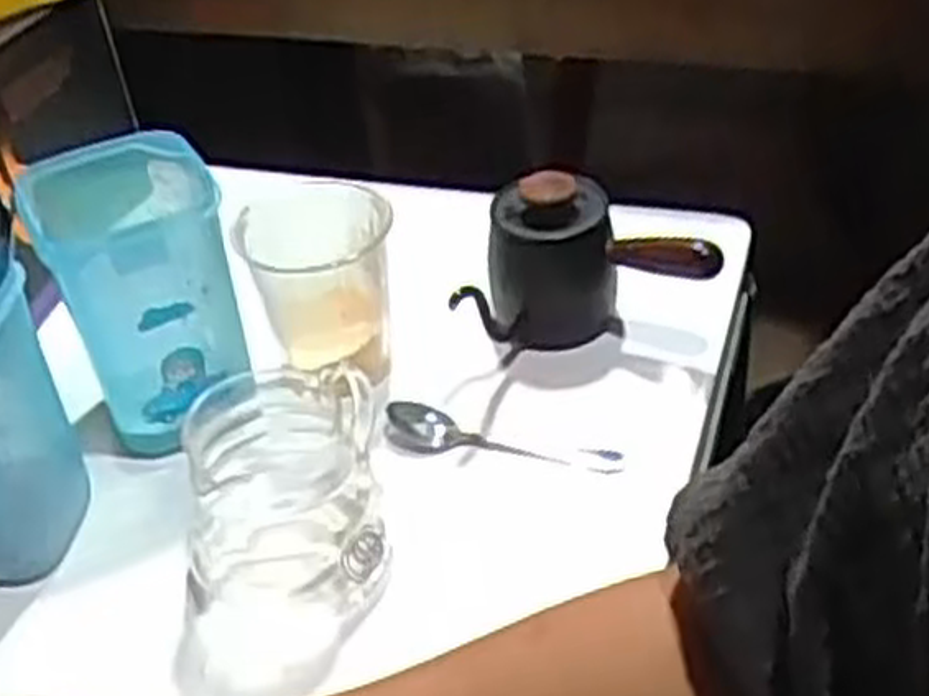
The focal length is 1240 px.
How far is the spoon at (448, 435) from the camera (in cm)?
69.9
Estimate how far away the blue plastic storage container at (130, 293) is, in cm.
70.1
